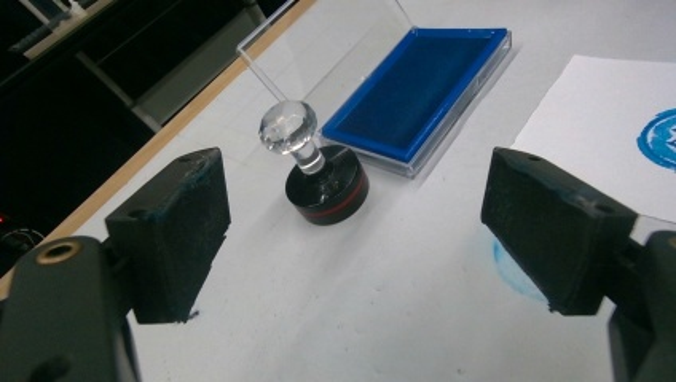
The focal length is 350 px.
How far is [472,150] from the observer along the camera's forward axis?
0.707ft

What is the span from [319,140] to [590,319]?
205mm

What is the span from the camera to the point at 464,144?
0.724ft

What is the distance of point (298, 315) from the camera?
0.19 metres

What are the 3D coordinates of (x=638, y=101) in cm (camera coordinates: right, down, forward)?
(16.5, -5.0, 18.9)

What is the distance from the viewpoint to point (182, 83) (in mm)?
1637

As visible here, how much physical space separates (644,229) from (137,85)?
174.8 centimetres

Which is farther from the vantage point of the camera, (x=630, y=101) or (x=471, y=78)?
(x=471, y=78)

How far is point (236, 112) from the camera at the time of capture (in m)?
0.38

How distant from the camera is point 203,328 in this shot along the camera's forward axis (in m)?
0.22

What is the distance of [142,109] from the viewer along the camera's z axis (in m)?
1.53

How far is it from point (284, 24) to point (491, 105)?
412mm

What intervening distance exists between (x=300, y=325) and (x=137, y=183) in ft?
0.92

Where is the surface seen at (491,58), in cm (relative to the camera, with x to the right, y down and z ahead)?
(10.8, -9.5, 24.3)

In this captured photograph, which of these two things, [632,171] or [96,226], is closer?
[632,171]

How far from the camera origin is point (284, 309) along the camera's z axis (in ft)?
0.66

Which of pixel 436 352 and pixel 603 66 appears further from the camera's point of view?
pixel 603 66

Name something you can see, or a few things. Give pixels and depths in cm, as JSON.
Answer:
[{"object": "stamp", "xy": [319, 171], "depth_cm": 21.4}]
